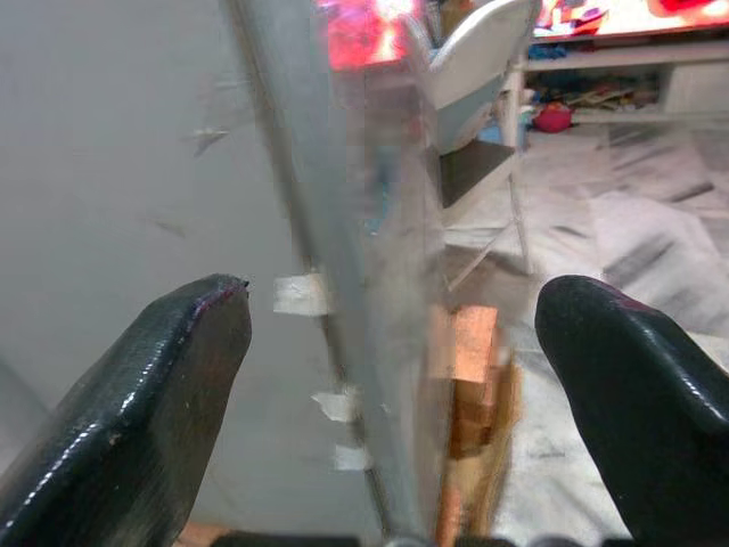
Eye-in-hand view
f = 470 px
Input: How far apart are the spot at pixel (354, 204) and the spot at pixel (201, 101) in real space, point to point?
Output: 10.3cm
Input: Can you tell how far the spot at pixel (190, 377) is from the camera?
Output: 7.1cm
Input: Looking at this photo, what's the depth of the spot at pixel (476, 445)?
Output: 89.8cm
Input: Of the spot at pixel (113, 78) and the spot at pixel (526, 30), which sits deeper in the scene?
Output: the spot at pixel (526, 30)
Input: i need the depth for the spot at pixel (354, 204)
Output: 29.0cm
Input: So which is further, the spot at pixel (201, 101) or the spot at pixel (461, 101)?
Output: the spot at pixel (461, 101)
